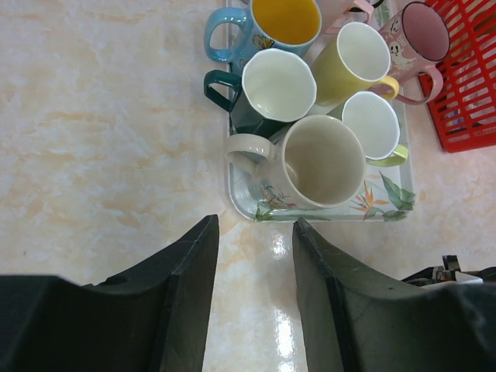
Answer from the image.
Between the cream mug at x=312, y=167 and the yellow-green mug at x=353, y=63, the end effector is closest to the cream mug.
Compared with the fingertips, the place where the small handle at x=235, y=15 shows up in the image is higher.
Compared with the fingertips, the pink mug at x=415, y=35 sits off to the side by 210 mm right.
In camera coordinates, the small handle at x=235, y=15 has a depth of 330 mm.
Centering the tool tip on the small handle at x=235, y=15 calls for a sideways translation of 22 mm left.
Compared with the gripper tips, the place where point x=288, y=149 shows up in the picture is higher.
